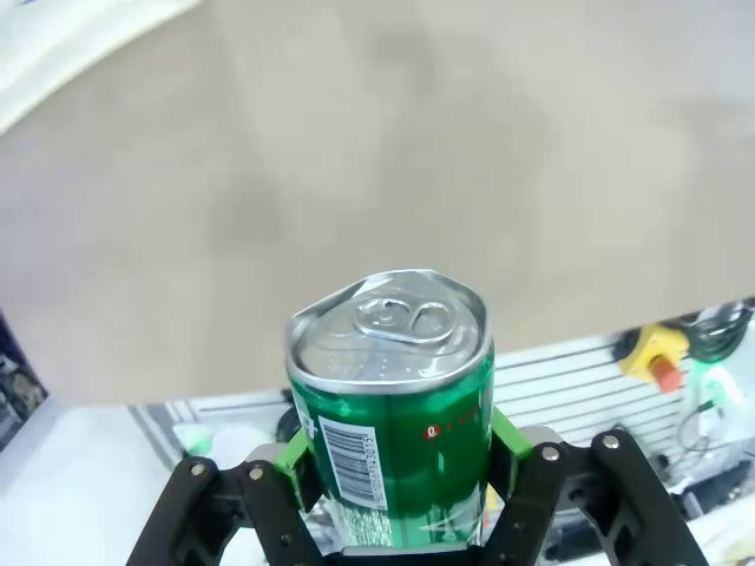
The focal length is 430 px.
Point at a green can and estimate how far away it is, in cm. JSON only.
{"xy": [394, 418], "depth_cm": 8.4}
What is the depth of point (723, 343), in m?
0.487
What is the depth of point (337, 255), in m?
0.340
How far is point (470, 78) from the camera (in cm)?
27.4
